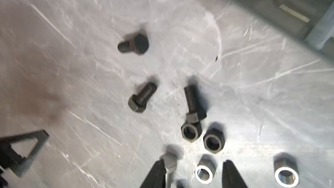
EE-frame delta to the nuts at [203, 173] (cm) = right 1.5, down 13.2, forward 8.8
